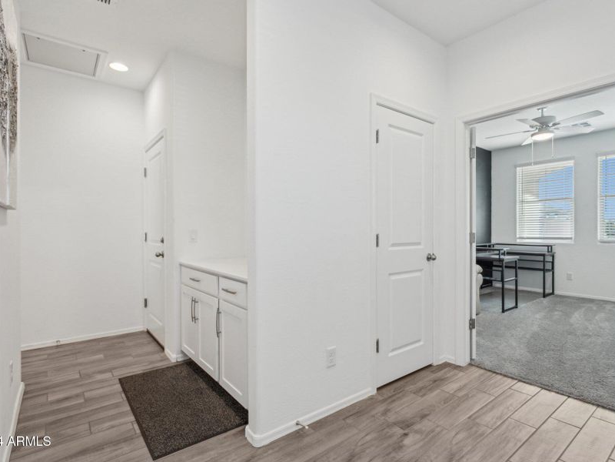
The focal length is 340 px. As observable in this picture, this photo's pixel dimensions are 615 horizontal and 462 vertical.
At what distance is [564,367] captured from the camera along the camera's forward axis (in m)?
2.73

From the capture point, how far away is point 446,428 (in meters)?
1.93

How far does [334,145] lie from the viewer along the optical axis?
2171mm

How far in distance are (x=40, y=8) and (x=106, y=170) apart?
5.25 ft

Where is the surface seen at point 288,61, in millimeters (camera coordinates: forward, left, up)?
(1967, 108, 982)

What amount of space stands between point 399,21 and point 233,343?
2621mm

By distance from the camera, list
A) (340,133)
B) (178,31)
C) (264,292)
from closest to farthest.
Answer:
1. (264,292)
2. (340,133)
3. (178,31)

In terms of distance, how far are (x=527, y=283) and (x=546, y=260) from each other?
0.62 metres

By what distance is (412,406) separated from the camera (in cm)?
218

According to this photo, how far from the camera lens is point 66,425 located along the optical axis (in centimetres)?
207

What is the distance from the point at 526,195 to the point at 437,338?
485 centimetres

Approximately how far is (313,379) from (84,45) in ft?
10.9

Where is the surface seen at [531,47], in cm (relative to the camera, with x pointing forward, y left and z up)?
(238, -162, 132)

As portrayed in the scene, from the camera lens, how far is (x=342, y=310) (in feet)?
7.23

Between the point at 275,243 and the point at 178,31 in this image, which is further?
the point at 178,31

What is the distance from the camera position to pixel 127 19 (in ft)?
8.66

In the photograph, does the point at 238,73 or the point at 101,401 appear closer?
the point at 101,401

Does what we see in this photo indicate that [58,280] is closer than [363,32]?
No

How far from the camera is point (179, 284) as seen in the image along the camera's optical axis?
3.09 metres

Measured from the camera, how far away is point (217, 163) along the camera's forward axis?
3330 millimetres

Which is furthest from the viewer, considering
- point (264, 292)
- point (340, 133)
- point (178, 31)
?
point (178, 31)

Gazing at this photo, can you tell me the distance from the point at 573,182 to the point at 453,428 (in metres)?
5.61

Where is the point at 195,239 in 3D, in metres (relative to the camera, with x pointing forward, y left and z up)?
(3.20, 1.05, -0.08)
